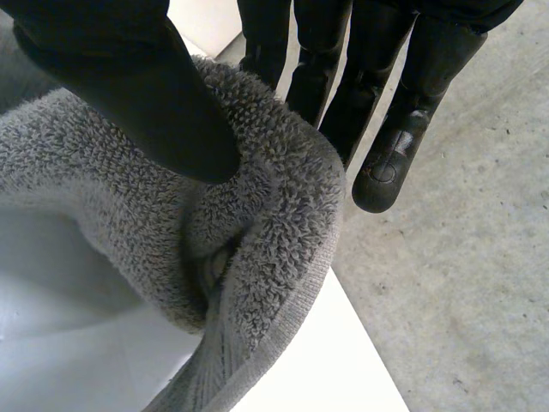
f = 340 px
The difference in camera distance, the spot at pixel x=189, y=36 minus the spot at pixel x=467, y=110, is 243 mm.
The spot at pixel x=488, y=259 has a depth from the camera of 606 mm.
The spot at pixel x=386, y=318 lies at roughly 681 mm from the camera.
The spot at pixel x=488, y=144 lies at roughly 628 mm from the camera.
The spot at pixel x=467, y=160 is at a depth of 643 mm.
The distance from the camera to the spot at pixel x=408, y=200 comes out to 688 mm.
